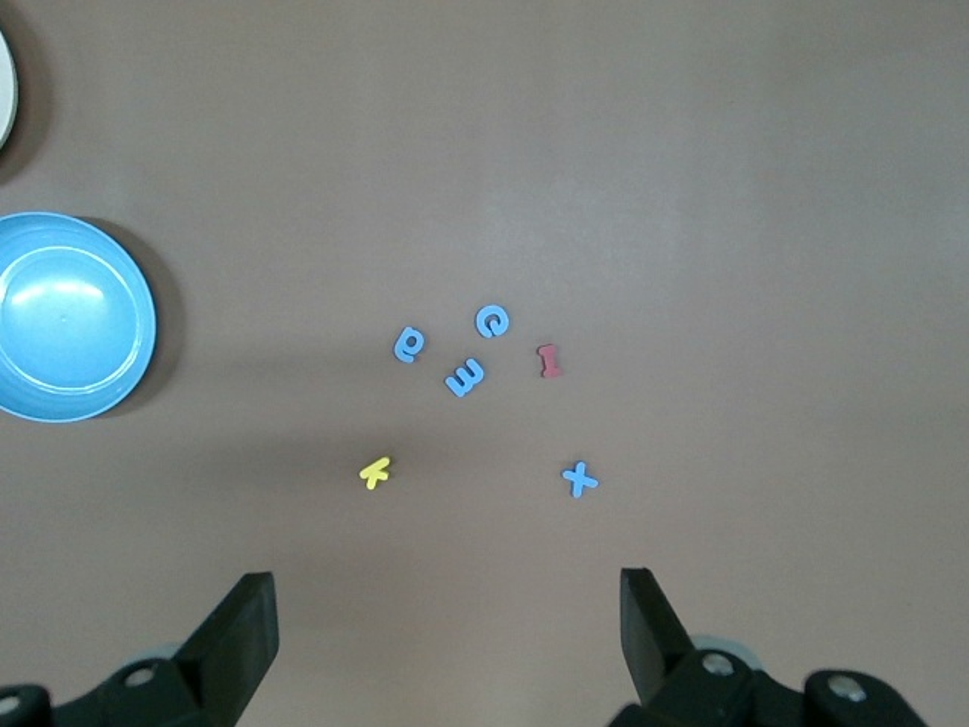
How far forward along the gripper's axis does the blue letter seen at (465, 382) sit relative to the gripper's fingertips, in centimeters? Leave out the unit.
42.3

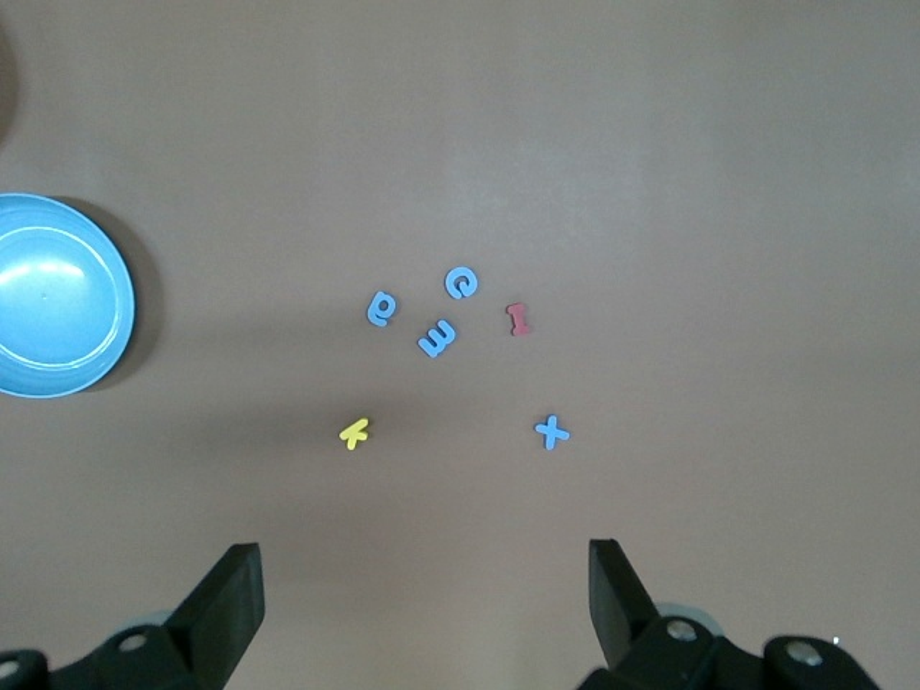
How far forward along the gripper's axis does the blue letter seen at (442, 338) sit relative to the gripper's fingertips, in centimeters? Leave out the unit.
41.3

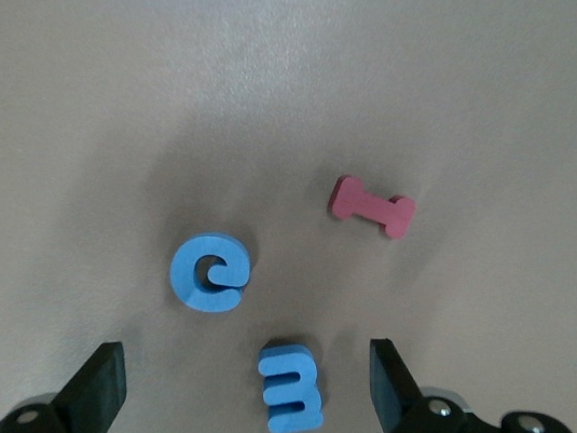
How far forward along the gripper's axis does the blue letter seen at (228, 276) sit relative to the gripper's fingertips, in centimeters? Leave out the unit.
0.8

